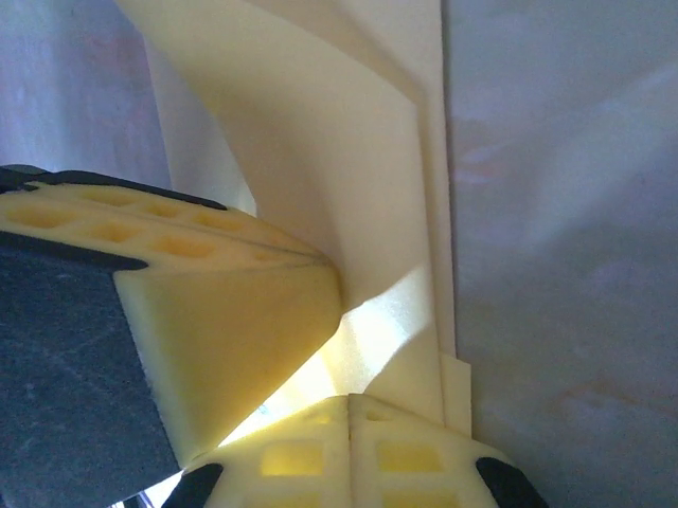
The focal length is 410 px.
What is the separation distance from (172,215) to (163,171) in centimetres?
5.4

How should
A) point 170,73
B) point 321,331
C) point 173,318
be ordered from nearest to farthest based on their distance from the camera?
point 173,318 → point 321,331 → point 170,73

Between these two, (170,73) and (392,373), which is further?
(170,73)

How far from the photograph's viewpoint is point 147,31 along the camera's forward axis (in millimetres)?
115

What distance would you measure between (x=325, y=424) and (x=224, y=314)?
0.029 m

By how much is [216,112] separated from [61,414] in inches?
2.89

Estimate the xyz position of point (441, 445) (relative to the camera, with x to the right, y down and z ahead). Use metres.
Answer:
(0.017, 0.032, 0.068)

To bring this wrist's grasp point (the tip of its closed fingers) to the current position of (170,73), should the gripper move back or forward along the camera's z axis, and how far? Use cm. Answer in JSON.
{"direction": "forward", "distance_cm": 2.2}

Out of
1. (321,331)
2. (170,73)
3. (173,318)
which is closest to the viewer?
(173,318)

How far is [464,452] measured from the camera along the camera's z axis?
0.065m

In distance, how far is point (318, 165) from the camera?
82 mm

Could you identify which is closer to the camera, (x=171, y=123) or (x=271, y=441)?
(x=271, y=441)

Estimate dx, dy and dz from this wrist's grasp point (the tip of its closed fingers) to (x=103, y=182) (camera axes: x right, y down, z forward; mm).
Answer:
(-56, -53, 1)

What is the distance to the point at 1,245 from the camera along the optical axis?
0.055m

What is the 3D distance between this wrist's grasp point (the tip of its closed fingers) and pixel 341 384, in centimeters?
0.7

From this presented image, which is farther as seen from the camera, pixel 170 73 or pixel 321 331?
pixel 170 73

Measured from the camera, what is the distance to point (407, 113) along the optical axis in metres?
0.065

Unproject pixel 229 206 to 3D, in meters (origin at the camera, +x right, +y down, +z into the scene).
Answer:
(-0.028, -0.012, 0.101)

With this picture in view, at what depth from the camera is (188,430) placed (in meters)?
0.064

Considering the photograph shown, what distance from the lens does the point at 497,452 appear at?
0.066 metres

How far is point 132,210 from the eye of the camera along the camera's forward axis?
8.2 centimetres

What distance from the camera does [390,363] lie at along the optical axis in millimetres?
82

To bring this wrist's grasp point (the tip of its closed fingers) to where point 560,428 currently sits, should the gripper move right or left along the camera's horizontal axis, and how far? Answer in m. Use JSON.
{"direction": "right", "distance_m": 0.031}

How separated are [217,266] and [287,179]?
31 millimetres

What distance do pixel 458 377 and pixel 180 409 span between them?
0.046 m

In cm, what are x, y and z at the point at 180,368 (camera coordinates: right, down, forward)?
(-2.4, 1.7, 6.1)
